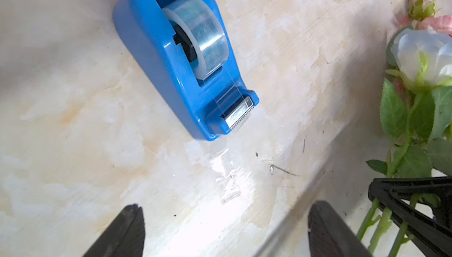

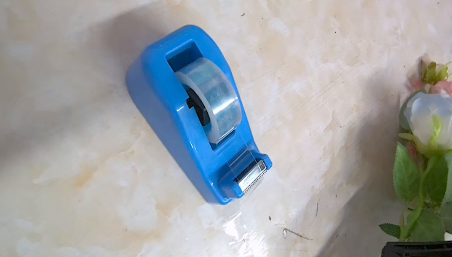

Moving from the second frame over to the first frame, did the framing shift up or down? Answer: down
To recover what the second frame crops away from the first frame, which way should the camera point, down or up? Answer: down
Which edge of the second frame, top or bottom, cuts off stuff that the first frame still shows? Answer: bottom
